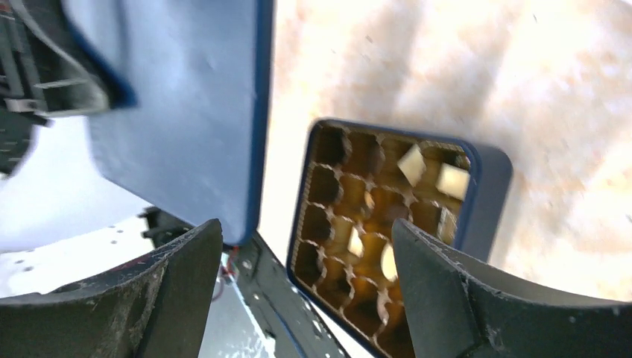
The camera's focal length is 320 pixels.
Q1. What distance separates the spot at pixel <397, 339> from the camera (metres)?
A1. It's 0.27 metres away.

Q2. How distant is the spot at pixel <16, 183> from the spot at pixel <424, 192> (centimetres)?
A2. My estimate is 78 centimetres.

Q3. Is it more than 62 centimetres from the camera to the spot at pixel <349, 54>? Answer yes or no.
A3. No.

